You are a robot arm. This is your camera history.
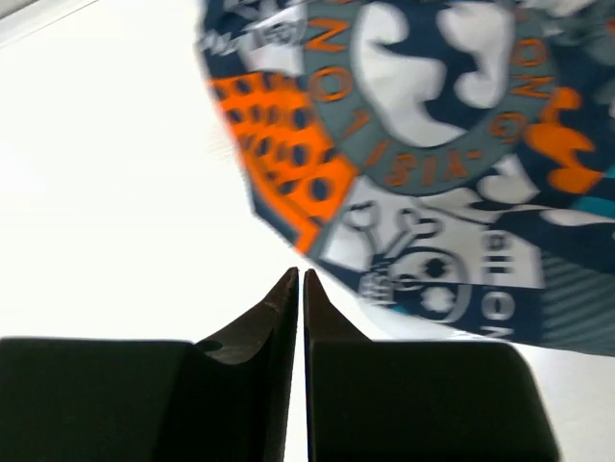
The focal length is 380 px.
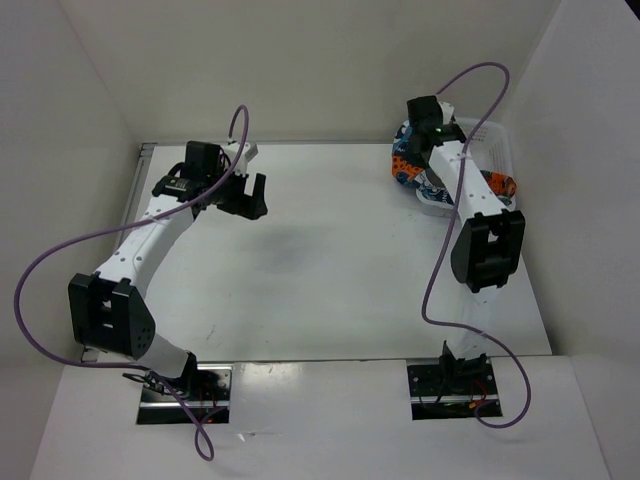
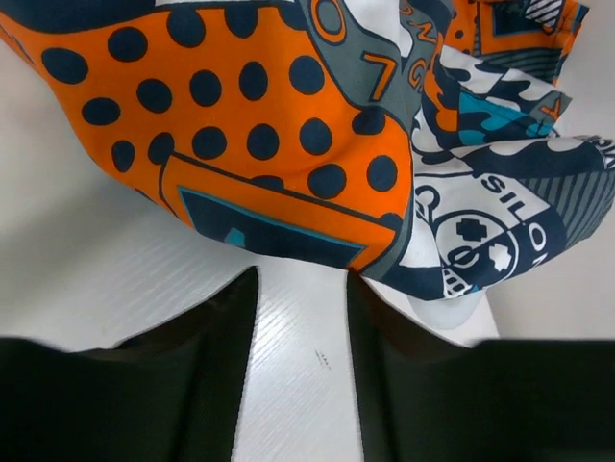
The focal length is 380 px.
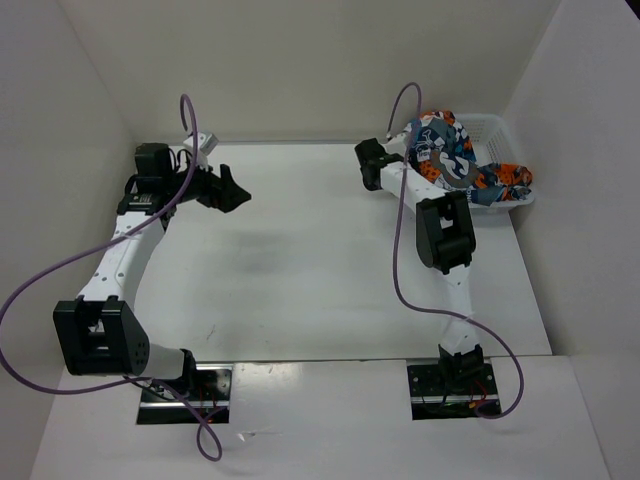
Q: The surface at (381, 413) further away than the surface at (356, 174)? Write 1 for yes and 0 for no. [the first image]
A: 0
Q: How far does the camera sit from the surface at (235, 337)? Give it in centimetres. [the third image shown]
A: 10
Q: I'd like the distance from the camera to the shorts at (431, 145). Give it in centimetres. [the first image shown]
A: 21
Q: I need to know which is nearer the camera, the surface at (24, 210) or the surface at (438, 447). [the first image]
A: surface at (438, 447)
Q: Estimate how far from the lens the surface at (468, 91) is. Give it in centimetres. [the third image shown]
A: 30
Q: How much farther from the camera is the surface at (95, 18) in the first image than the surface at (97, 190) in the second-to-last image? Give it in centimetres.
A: 13
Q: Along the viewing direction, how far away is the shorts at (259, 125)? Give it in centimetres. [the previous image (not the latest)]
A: 13
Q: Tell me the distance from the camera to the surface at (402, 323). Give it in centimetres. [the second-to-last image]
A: 9
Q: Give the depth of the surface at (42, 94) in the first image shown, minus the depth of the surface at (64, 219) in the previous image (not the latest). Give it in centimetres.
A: 15
